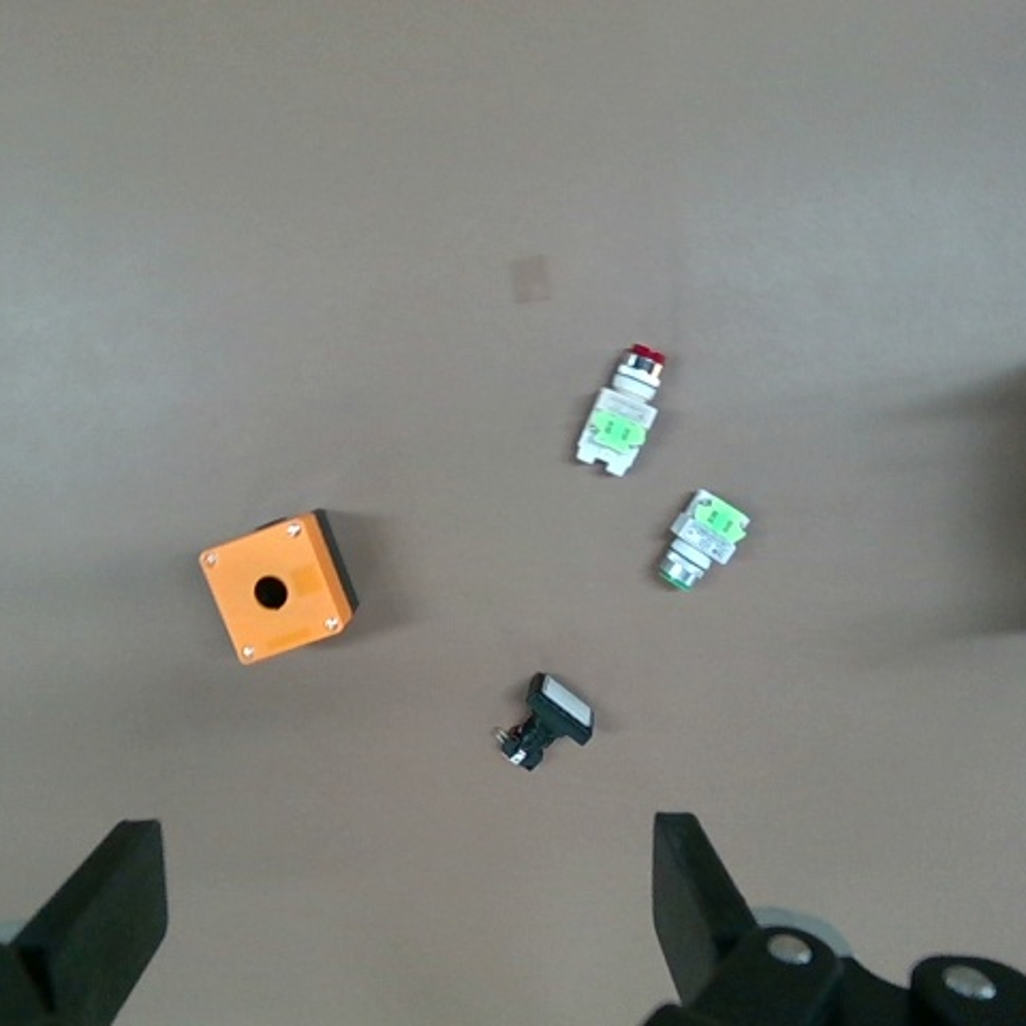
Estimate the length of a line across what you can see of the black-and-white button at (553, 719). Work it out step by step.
Real size ~ 6.5 cm
Edges: (524, 767), (572, 691)
Size in the image = sqrt((572 - 524)**2 + (767 - 691)**2) = 90 px
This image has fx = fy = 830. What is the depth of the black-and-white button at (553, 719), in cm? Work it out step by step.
Distance from the camera = focal length * real size / size in the image = 830 * 6.5 / 90 = 59.9 cm
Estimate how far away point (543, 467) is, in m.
0.565
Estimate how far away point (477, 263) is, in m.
0.548
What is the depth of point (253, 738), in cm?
60.3
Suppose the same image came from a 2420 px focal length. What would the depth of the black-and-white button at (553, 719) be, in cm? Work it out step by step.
Distance from the camera = focal length * real size / size in the image = 2420 * 6.5 / 90 = 174.8 cm
